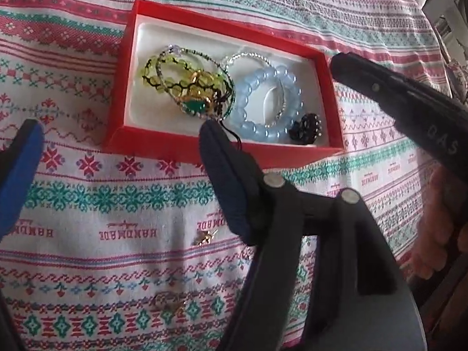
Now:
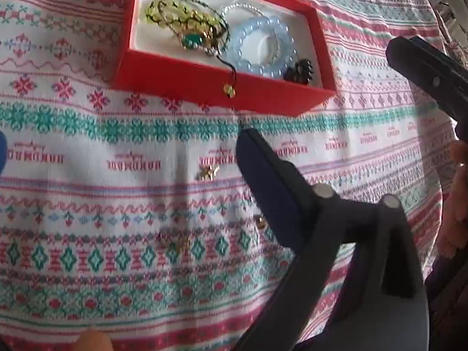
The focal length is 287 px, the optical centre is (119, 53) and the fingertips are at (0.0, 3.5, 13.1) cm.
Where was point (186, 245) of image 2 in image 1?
[181, 307]
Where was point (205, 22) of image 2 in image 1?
[209, 87]
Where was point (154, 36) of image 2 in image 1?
[152, 101]
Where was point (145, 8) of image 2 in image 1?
[141, 67]
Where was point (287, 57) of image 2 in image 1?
[294, 111]
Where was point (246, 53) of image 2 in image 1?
[251, 112]
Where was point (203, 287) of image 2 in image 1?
[198, 344]
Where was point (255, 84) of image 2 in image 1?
[260, 150]
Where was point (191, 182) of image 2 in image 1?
[188, 247]
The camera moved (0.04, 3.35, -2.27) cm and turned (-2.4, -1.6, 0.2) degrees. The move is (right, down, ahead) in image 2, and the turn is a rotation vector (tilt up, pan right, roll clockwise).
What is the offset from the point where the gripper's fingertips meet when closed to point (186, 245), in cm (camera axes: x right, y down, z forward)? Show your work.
Match in image 1: (181, 307)
Lens distortion: too large to triangulate
Estimated depth ≈ 16.1 cm
Right of the camera ≈ 4.6 cm
Down from the camera ≈ 13.2 cm
Offset = (right, down, depth) - fingertips = (4.6, 13.2, 16.1) - (0.0, 3.5, 13.1) = (4.6, 9.7, 3.0) cm
Between the fingers? no
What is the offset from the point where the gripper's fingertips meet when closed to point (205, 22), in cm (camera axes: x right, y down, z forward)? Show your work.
Match in image 1: (209, 87)
Lens distortion: small
Corrected for the turn = (209, 87) rotated by (2.4, 1.6, -0.2) degrees = (218, 75)
Parallax in y = 75 - 22 = 53 px
Pixels from centre = 75 - 53 = 22 px
Depth = (focal length × move down - pixels from centre × move ahead) / parallax = (287 × 3.35 - 22 × (-2.27)) / 53 = (961.45 - (-49.94)) / 53 = 1011.39 / 53 = 19.1 cm
Right of the camera ≈ 6.0 cm
Down from the camera ≈ -2.2 cm
Offset = (right, down, depth) - fingertips = (6.0, -2.2, 19.1) - (0.0, 3.5, 13.1) = (6.0, -5.7, 6.0) cm
Between the fingers? no
